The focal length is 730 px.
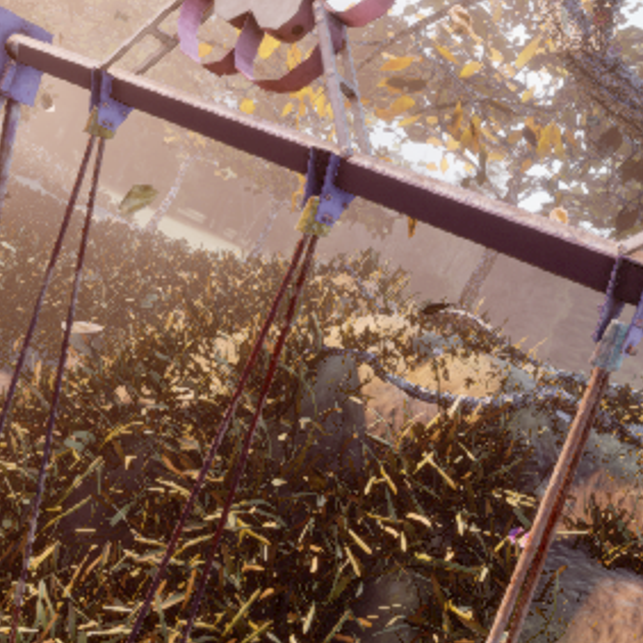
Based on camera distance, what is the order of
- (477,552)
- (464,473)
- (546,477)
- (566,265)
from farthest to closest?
(546,477) > (464,473) > (477,552) > (566,265)

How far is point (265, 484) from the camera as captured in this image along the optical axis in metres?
10.2

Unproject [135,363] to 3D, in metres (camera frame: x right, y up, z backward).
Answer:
(-2.95, -0.62, -11.87)

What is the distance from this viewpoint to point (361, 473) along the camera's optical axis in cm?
1054

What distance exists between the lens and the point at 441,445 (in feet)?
33.7

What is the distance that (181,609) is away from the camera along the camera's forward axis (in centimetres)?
929

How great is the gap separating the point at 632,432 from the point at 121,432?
889 cm

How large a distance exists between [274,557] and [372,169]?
24.2 ft

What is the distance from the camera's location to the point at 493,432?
12.2 meters

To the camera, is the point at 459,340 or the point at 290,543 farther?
the point at 459,340

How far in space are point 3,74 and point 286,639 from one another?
7599 millimetres

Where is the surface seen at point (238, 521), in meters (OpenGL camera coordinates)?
(-1.04, -2.49, -9.57)

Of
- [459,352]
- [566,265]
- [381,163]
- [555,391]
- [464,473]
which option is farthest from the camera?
[459,352]

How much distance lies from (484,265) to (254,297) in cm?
2499

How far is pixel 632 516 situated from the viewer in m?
10.7

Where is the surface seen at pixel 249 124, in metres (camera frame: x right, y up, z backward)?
(-0.27, 0.76, -2.74)

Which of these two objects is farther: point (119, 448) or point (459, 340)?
point (459, 340)

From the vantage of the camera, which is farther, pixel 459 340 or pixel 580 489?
pixel 459 340

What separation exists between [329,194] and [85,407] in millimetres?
9894

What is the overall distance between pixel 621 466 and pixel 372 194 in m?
11.3

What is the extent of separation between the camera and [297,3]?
270 cm

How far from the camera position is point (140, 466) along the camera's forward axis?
445 inches

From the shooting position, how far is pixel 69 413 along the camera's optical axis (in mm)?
11257
